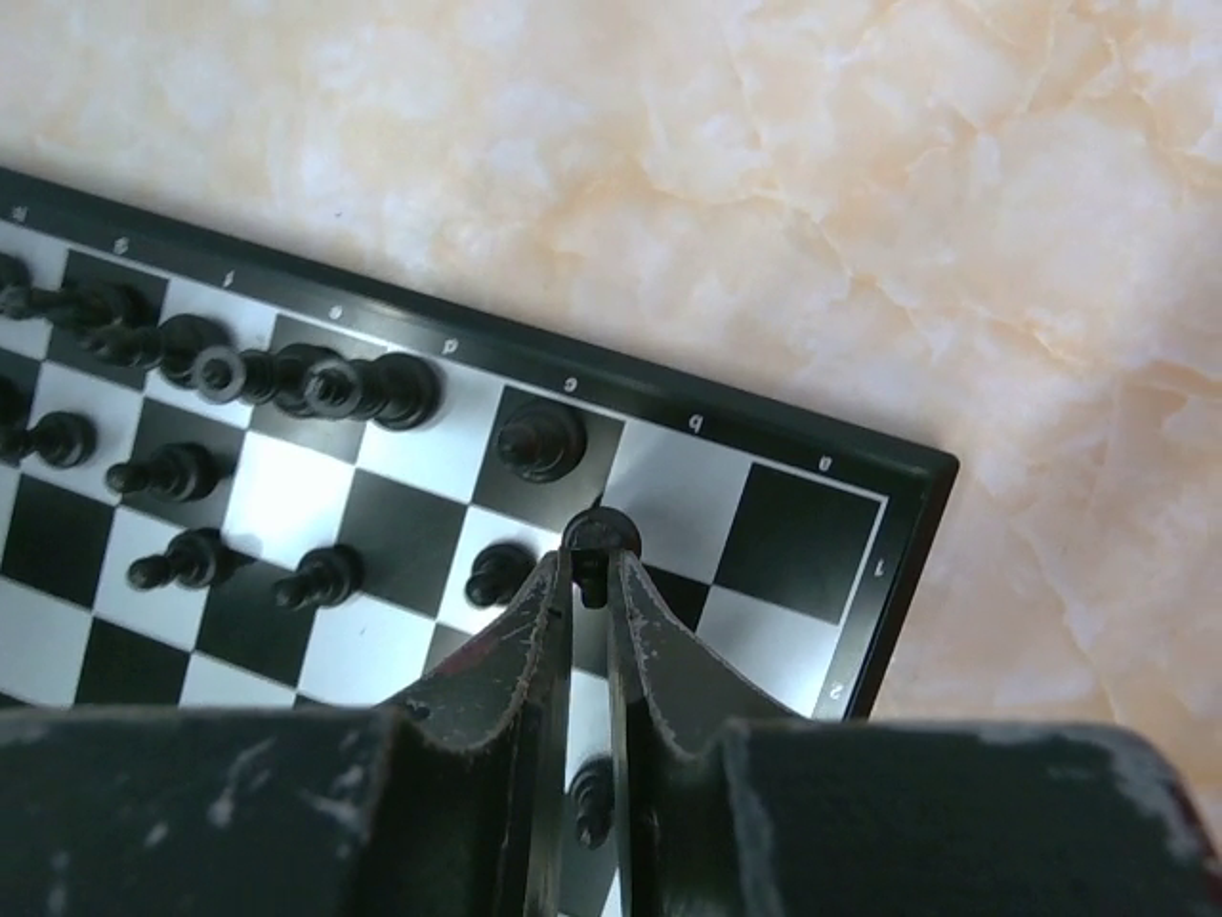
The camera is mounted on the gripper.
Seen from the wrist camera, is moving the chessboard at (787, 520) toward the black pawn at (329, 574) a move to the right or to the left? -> Left
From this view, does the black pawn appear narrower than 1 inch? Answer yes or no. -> Yes
